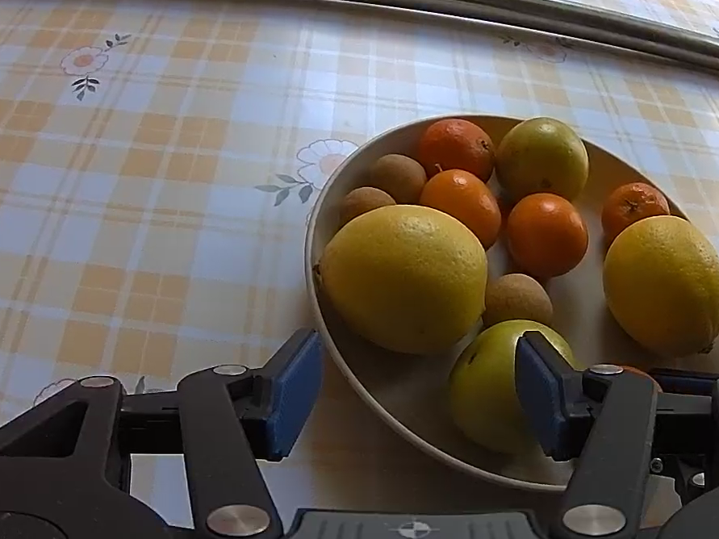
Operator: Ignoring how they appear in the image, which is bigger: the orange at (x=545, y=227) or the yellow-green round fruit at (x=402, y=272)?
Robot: yellow-green round fruit
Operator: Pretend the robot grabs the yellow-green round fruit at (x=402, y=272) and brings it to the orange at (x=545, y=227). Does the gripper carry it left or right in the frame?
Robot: right
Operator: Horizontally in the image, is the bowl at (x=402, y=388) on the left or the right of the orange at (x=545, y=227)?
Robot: left
